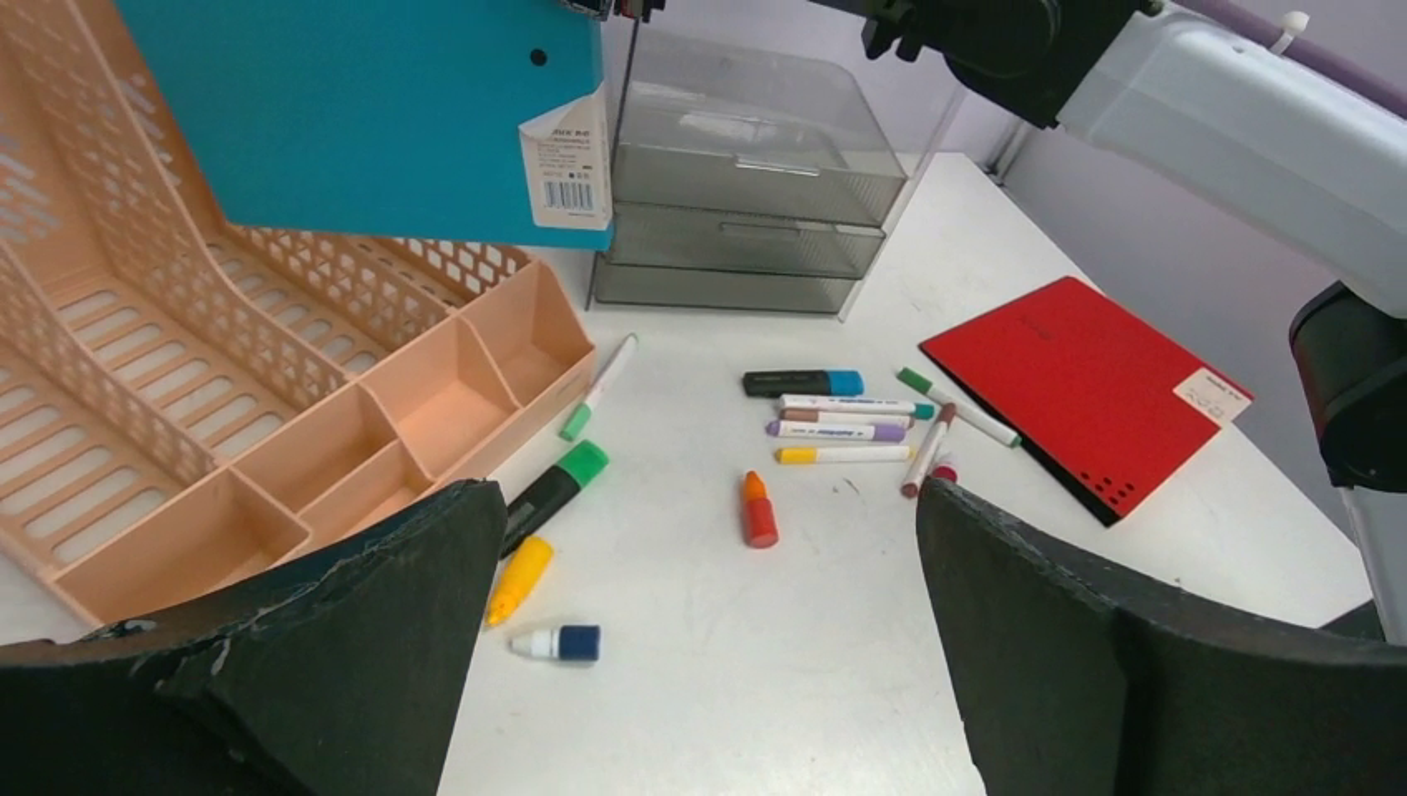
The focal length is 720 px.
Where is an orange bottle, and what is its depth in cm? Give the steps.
Pixel: (759, 531)
Edges: (756, 474), (762, 547)
Span in pixels = sqrt((762 - 756)**2 + (547 - 474)**2) = 73 px
Actual span ~ 5.5 cm
Distance from the camera = focal length * actual span / span in pixels = 720 * 5.5 / 73 = 54.2 cm
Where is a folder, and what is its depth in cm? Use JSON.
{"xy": [389, 116], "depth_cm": 37.9}
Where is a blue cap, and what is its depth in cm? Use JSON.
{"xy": [847, 385], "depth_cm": 62.6}
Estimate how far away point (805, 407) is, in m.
0.60
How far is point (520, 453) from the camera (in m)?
0.52
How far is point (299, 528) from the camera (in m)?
0.36
